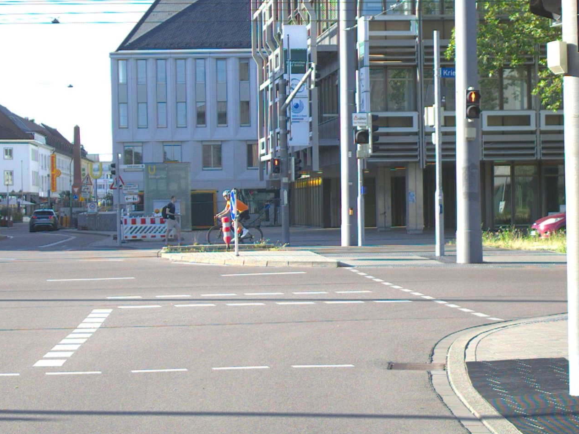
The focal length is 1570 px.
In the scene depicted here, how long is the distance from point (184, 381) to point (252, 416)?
2.01 m

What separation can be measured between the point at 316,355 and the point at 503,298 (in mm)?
8063

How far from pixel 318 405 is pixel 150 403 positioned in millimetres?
1217

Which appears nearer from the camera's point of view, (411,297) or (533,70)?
(411,297)

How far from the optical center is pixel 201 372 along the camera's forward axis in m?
13.2

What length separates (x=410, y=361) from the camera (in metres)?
14.1

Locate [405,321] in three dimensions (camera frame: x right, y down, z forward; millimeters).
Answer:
(1364, 1226, 18501)

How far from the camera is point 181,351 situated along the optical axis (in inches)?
586

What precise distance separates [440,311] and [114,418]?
9.63 meters

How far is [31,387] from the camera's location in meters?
12.3

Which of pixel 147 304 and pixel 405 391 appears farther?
pixel 147 304

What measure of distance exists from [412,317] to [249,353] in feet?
15.3

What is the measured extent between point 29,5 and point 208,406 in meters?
23.8

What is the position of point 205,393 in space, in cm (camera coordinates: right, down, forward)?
(-64, 133, 1193)

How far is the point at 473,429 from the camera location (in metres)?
10.3

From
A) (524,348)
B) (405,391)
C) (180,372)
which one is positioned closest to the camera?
(405,391)

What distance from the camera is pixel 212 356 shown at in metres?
14.4

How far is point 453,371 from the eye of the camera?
13.5m

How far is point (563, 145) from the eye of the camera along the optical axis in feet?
221

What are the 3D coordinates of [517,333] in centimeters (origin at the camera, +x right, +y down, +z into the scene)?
(244, 123, 1681)

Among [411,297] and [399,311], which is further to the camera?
[411,297]

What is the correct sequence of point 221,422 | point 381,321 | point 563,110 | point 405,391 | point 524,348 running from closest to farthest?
1. point 221,422
2. point 405,391
3. point 524,348
4. point 381,321
5. point 563,110

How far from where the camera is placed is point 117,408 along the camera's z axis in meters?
11.1
